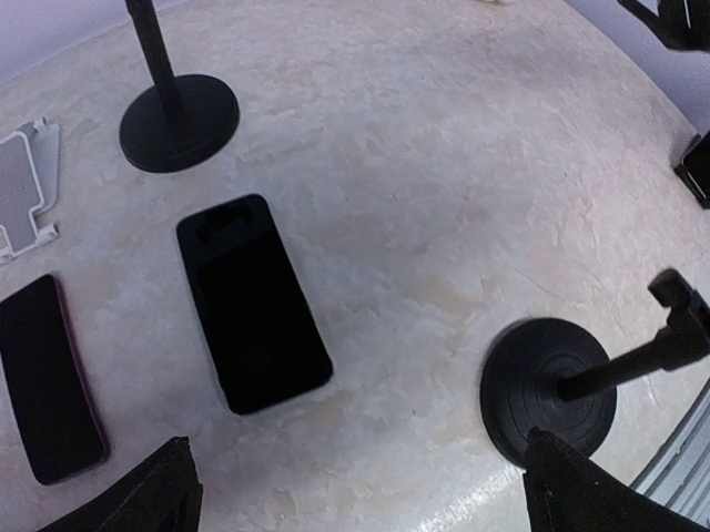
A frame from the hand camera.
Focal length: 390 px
Prompt: where is the phone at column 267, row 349 relative to the camera? answer as x, y, z in centimeters, using x right, y down, z forward.
Response: (-5.4, 5.1, 23.5)

